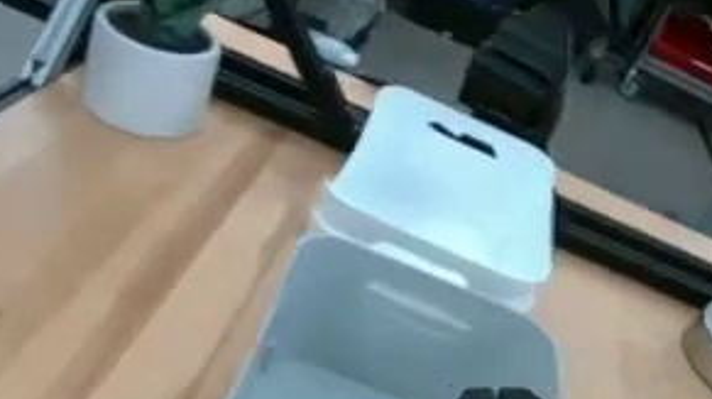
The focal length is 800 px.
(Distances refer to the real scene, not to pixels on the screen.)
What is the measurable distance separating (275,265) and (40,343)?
17.5cm

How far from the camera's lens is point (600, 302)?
67.7cm

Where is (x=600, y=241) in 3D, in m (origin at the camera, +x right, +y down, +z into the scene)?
(0.233, 0.040, 0.739)

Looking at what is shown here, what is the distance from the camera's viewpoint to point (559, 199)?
30.27 inches

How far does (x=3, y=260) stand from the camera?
0.476 metres

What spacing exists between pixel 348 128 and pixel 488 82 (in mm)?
133

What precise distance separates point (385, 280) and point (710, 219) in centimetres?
271.0

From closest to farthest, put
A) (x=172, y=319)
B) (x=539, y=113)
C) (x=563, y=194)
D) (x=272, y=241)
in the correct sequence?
1. (x=172, y=319)
2. (x=272, y=241)
3. (x=539, y=113)
4. (x=563, y=194)

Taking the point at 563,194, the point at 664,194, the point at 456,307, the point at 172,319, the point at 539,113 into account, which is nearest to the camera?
the point at 456,307

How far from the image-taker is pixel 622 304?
2.248ft

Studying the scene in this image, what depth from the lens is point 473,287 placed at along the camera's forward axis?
0.419m

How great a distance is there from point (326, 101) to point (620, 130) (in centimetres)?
290.1

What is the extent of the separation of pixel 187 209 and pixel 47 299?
142 millimetres

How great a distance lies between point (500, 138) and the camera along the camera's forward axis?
1.905 ft

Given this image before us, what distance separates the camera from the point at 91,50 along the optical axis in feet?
2.098

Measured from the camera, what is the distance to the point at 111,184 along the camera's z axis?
0.575m

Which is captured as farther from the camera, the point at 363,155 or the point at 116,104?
the point at 116,104

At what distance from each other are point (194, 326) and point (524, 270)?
200 millimetres

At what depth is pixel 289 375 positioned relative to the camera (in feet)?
1.352

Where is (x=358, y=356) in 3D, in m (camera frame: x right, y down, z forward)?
(0.002, 0.084, 0.418)

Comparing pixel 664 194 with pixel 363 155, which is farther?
pixel 664 194

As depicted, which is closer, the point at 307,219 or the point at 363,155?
the point at 363,155

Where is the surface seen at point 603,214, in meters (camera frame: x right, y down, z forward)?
(0.259, 0.016, 0.817)
